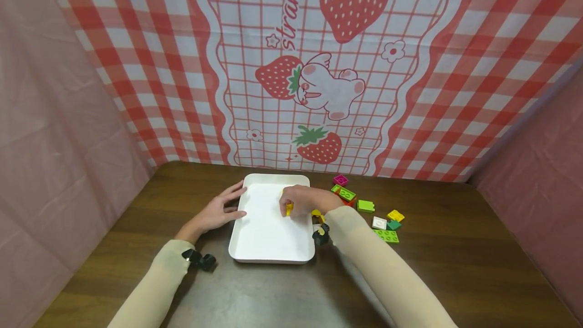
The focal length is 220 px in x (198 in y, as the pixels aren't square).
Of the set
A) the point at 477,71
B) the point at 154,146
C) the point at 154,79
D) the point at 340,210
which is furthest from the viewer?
the point at 154,146

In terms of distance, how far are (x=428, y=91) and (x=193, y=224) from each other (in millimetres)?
622

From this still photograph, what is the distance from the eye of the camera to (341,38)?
43.7 centimetres

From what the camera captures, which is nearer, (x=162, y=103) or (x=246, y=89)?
(x=246, y=89)

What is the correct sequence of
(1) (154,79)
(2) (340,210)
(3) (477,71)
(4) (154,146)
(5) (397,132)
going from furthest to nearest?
(4) (154,146) → (5) (397,132) → (1) (154,79) → (3) (477,71) → (2) (340,210)

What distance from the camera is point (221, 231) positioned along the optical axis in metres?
0.548

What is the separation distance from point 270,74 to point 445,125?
1.530 ft

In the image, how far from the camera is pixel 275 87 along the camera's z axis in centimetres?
51.2

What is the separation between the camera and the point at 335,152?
2.159ft

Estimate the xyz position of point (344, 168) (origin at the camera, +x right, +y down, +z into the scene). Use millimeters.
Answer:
(185, 18, 704)

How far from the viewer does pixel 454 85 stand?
49.4 cm

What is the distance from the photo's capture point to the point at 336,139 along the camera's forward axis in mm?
627

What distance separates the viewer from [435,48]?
445mm

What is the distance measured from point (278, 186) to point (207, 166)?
0.265 m

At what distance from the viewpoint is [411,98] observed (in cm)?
52.4

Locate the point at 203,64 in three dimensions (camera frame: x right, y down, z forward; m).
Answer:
(-0.182, -0.238, 0.482)

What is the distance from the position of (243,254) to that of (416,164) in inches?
22.16

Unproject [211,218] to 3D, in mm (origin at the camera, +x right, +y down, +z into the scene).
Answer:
(-166, 135, 490)

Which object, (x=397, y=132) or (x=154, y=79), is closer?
(x=154, y=79)

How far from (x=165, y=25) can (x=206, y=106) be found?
0.194m

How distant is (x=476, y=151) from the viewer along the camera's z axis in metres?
0.614

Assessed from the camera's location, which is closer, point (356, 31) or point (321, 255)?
point (356, 31)

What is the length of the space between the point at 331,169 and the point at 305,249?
302mm
